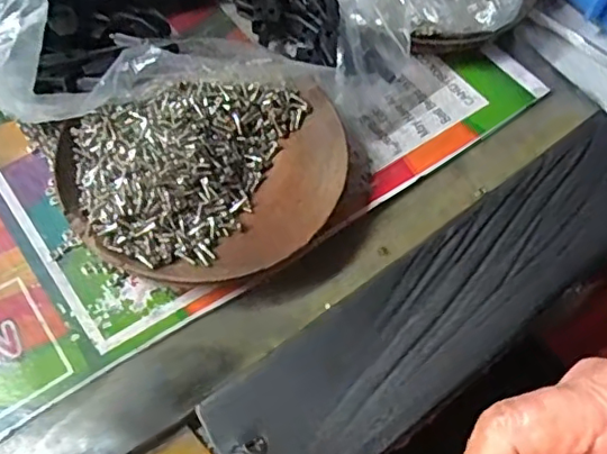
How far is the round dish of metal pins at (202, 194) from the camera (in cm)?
26.1
